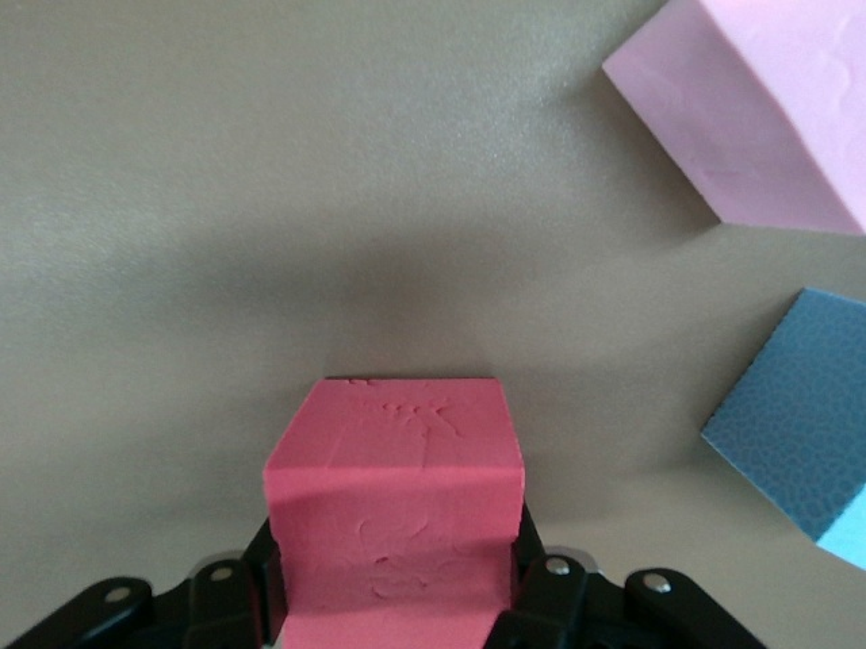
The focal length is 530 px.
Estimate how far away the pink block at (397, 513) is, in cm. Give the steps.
Real size ≈ 5.9 cm
Endpoints: (269, 513), (520, 513)
Apparent size = 520 - 269 = 251 px
Distance = focal length · real size / apparent size = 530 · 5.9 / 251 = 12.5 cm
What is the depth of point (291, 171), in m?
0.159
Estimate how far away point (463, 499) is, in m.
0.123
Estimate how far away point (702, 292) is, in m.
0.166
